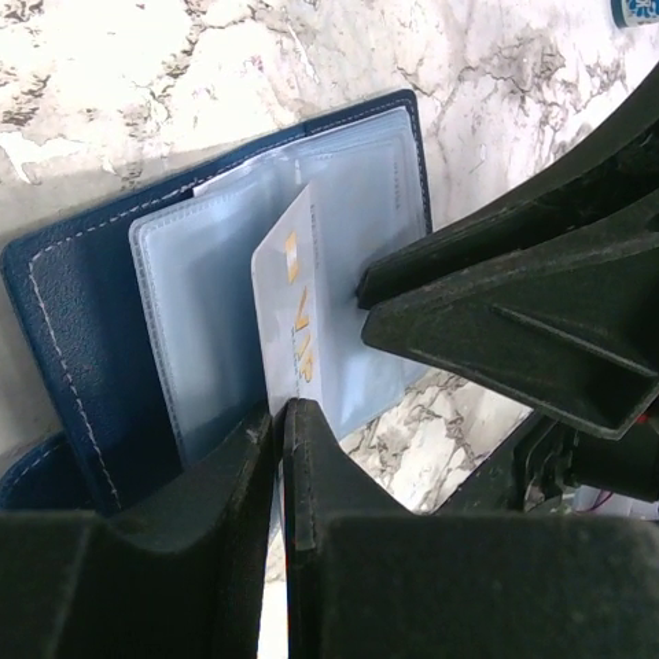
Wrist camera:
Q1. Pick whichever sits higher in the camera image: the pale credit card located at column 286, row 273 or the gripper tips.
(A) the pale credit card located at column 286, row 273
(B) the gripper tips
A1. A

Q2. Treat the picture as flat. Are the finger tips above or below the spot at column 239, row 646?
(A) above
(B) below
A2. A

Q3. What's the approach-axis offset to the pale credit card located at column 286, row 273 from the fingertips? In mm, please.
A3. 24 mm.

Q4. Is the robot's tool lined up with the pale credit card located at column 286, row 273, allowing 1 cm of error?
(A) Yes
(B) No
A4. B

